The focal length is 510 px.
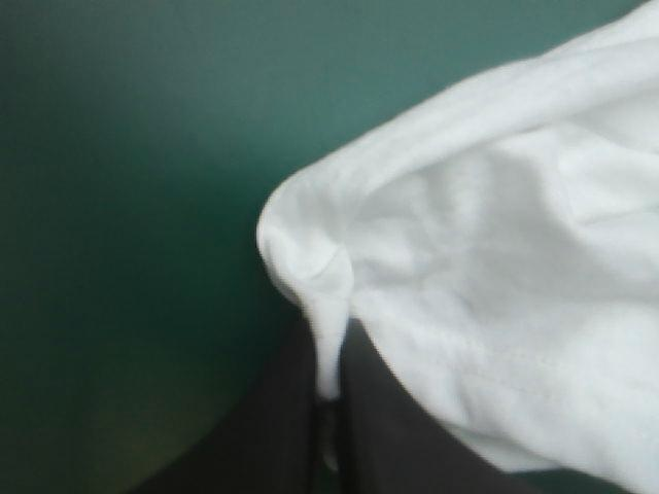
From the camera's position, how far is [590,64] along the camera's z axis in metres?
0.113

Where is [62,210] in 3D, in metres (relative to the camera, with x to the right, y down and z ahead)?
(-0.057, -0.002, 0.112)

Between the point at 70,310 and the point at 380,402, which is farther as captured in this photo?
the point at 70,310

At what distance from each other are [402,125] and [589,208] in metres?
0.046

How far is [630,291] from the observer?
4.63 inches

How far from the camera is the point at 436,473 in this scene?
0.062 metres

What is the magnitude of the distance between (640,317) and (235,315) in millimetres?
94

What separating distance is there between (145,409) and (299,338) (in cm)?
4.2

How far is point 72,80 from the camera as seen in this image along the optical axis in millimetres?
110

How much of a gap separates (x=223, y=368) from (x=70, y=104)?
0.221 ft

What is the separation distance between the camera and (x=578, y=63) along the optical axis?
0.373ft

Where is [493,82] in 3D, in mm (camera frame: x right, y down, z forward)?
(37, -31, 114)

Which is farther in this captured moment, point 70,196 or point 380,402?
point 70,196

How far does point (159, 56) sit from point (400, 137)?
55 millimetres

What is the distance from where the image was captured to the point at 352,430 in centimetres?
7.5

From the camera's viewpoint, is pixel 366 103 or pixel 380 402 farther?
pixel 366 103

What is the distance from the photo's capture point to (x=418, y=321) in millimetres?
117

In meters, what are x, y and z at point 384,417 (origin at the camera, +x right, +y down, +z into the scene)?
(0.009, 0.030, 0.077)

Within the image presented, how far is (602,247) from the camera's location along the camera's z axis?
11.3 cm

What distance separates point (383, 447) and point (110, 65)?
0.093m

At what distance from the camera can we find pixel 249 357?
0.118 meters
